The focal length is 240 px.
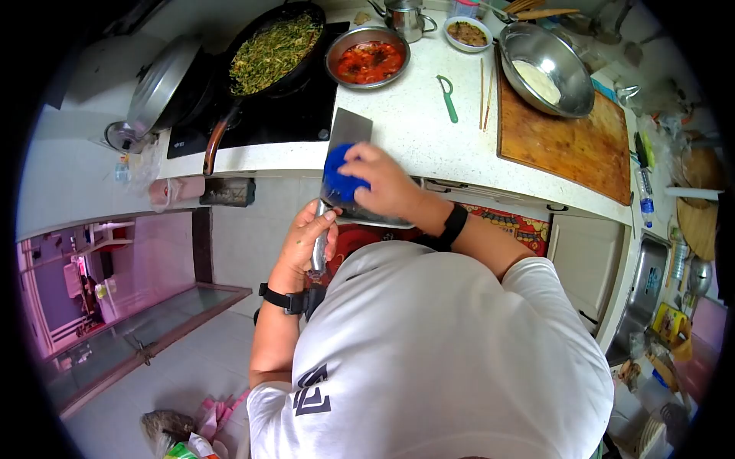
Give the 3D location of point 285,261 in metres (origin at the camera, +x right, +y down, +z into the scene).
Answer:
(-0.140, 0.024, 0.352)

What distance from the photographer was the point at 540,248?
1.206 m

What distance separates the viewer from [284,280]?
0.354m

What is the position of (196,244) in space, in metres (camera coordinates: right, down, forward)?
(-1.467, -0.015, 1.530)

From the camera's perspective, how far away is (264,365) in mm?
315

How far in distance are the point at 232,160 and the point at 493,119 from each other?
76.6 cm

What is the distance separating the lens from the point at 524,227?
1.212 m

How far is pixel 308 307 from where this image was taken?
0.391m

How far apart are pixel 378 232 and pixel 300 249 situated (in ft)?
3.060

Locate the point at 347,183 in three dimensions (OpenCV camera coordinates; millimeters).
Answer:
(-43, -96, 354)

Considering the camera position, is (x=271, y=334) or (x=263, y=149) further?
(x=263, y=149)

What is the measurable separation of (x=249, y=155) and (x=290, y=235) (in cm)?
42.3

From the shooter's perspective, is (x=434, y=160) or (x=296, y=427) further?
(x=434, y=160)

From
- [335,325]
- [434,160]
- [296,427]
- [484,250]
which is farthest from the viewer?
[434,160]

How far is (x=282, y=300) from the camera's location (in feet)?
1.159

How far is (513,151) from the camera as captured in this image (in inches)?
18.47

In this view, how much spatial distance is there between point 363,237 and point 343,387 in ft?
3.542

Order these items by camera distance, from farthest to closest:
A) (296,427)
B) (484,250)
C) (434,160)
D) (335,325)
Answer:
(434,160) → (484,250) → (335,325) → (296,427)

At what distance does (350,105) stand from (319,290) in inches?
17.83

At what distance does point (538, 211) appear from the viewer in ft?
3.811

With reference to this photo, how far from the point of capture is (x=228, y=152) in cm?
60.6

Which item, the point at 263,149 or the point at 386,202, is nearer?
the point at 386,202

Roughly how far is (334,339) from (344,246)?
1.047 metres
